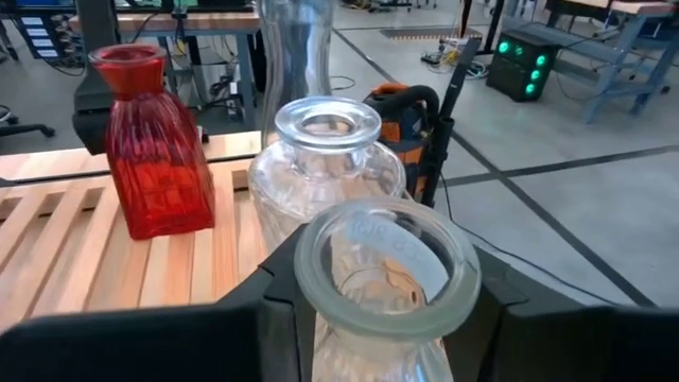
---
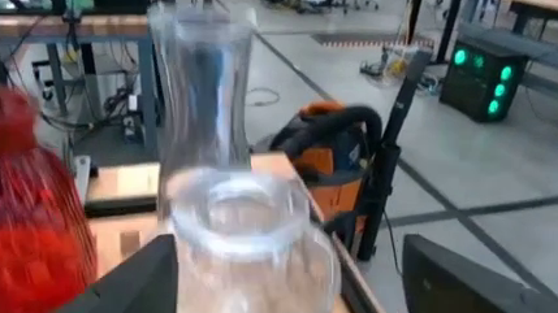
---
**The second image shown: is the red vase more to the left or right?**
left

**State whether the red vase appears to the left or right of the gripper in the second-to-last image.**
left

